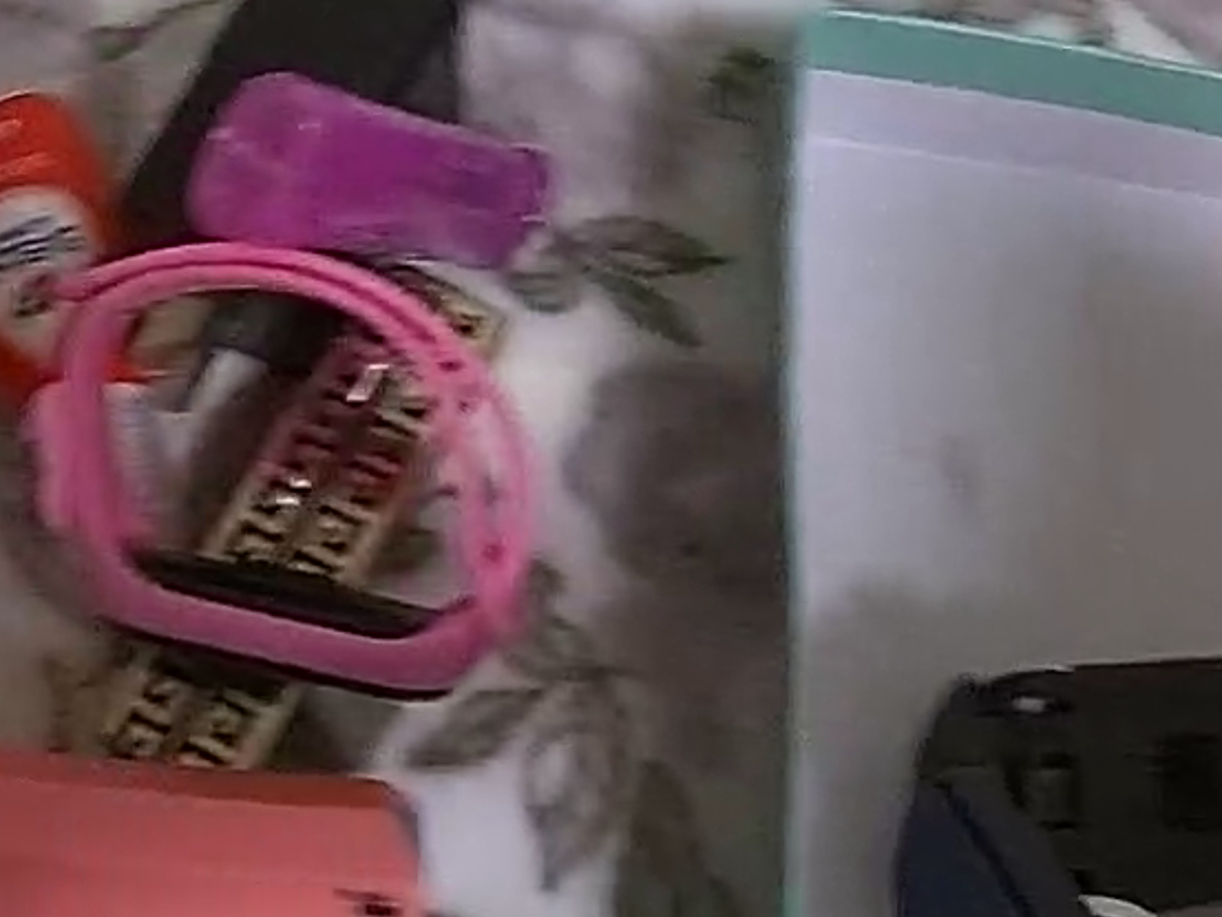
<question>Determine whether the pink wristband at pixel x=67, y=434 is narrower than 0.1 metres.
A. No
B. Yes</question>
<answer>B.</answer>
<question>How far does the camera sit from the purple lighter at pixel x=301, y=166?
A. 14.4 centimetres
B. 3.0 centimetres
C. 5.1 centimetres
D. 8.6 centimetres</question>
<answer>A.</answer>
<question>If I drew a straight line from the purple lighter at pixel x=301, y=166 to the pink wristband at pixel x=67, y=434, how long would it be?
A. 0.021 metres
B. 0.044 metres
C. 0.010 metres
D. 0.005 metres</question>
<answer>B.</answer>
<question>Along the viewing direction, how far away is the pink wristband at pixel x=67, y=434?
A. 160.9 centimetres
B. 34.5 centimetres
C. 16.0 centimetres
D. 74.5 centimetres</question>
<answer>C.</answer>
